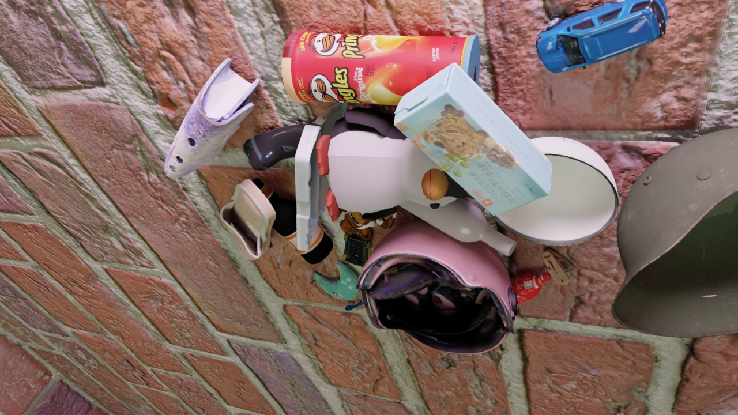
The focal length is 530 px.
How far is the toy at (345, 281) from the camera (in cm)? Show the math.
Endpoints: (314, 277), (358, 277)
Physical size ≈ 8.6 cm
Size in the image = 358 - 314 = 44 px
Depth = focal length * physical size / size in the image = 530 * 8.6 / 44 = 103.6 cm
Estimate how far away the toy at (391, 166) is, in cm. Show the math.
Endpoints: (327, 196), (464, 195)
Physical size ≈ 17.5 cm
Size in the image = sqrt((464 - 327)^2 + (196 - 195)^2) = 137 px
Depth = focal length * physical size / size in the image = 530 * 17.5 / 137 = 67.7 cm
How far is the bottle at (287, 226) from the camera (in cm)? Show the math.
Endpoints: (252, 181), (327, 255)
Physical size ≈ 18.2 cm
Size in the image = sqrt((327 - 252)^2 + (255 - 181)^2) = 105 px
Depth = focal length * physical size / size in the image = 530 * 18.2 / 105 = 91.9 cm
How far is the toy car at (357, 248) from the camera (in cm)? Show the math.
Endpoints: (358, 232), (354, 264)
Physical size ≈ 5.7 cm
Size in the image = sqrt((358 - 354)^2 + (264 - 232)^2) = 32 px
Depth = focal length * physical size / size in the image = 530 * 5.7 / 32 = 94.4 cm
